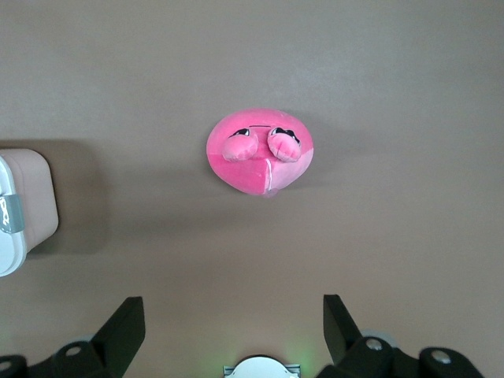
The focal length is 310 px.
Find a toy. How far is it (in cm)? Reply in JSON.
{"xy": [260, 151], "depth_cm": 46.3}
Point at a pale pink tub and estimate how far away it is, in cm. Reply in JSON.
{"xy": [33, 189], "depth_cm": 55.6}
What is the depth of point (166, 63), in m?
0.583
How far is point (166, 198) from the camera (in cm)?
64.5
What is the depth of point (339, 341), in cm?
12.3
